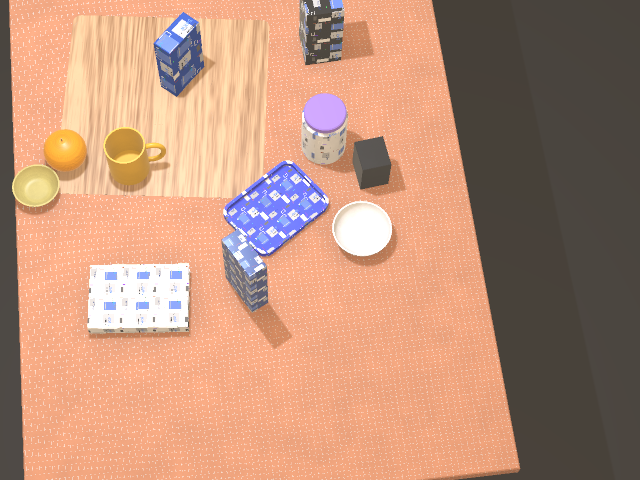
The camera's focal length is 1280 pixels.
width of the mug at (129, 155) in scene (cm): 10
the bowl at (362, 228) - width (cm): 11
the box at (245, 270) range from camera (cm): 223
